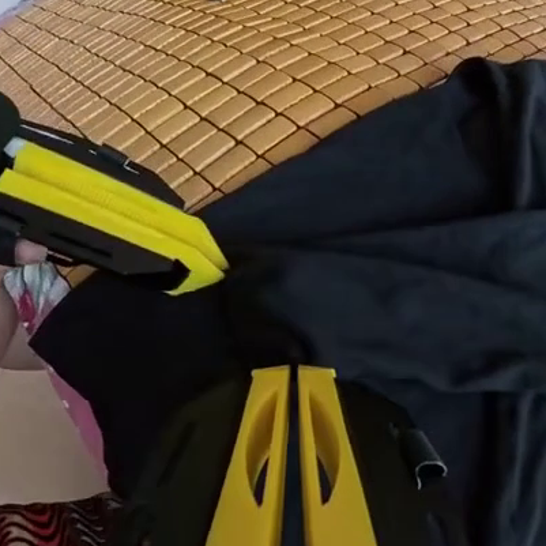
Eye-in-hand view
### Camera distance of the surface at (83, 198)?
14.3cm.

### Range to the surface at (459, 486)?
13.7cm.

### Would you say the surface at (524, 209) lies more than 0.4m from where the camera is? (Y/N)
N.

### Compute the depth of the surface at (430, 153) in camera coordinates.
21.9cm.

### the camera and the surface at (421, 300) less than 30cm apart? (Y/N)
Y.

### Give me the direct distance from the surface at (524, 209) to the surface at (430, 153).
6.5cm.

